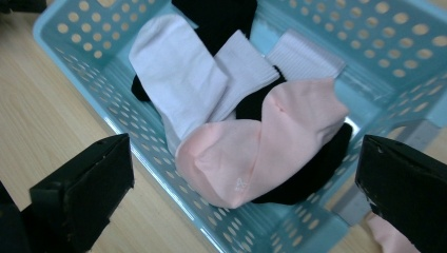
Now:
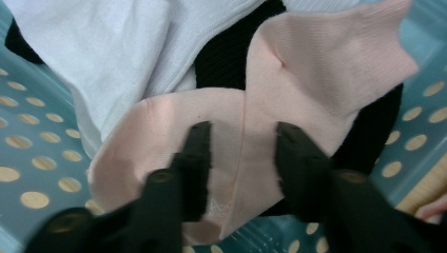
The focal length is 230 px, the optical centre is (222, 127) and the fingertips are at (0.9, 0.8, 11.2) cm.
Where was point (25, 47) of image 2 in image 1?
[142, 92]
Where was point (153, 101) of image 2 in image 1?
[211, 125]
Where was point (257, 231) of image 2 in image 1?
[264, 218]
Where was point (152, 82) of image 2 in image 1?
[212, 115]
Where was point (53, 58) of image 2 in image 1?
[156, 98]
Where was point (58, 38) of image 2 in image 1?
[162, 88]
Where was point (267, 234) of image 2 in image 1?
[270, 221]
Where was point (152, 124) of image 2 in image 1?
[210, 136]
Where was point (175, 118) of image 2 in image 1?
[222, 134]
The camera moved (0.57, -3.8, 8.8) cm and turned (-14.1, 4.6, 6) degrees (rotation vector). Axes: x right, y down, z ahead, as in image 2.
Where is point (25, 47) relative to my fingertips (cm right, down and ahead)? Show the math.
Same point in image 1: (142, 92)
Lens distortion: small
Corrected for the turn = (142, 92) rotated by (14.1, -4.6, -6) degrees = (107, 39)
Parallax in x = 107 − 25 = 82 px
Pixels from centre = 107 − 222 = -115 px
Depth = (focal length × move right − pixels from centre × move ahead) ÷ parallax = (230 × 0.57 − (-115) × 8.8) ÷ 82 = (131.1 − (-1012)) ÷ 82 = 1143.1 ÷ 82 = 13.9 cm
Right of the camera = (x − centre x) × depth ÷ focal length = (25 − 222) × 13.9 ÷ 230 = -11.9 cm
Down from the camera = (y − centre y) × depth ÷ focal length = (47 − 127) × 13.9 ÷ 230 = -4.8 cm
From the fingertips = (right, down, depth) − fingertips = (-11.9, -4.8, 13.9) − (0.9, 0.8, 11.2) = (-12.8, -5.6, 2.7) cm
Between the fingers? no
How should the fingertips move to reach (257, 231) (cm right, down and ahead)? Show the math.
Same point in image 1: (264, 218)
Lens distortion: small
Corrected for the turn = (264, 218) rotated by (14.1, -4.6, -6) degrees = (249, 153)
Parallax in y = 153 − 231 = -78 px
Pixels from centre = 153 − 127 = 26 px
Depth = (focal length × move down − pixels from centre × move ahead) ÷ parallax = (230 × (-3.8) − 26 × 8.8) ÷ (-78) = (-874 − 228.8) ÷ (-78) = -1102.8 ÷ (-78) = 14.1 cm
Right of the camera = (x − centre x) × depth ÷ focal length = (257 − 222) × 14.1 ÷ 230 = 2.1 cm
Down from the camera = (y − centre y) × depth ÷ focal length = (231 − 127) × 14.1 ÷ 230 = 6.4 cm
From the fingertips = (right, down, depth) − fingertips = (2.1, 6.4, 14.1) − (0.9, 0.8, 11.2) = (1.2, 5.6, 2.9) cm
Between the fingers? no
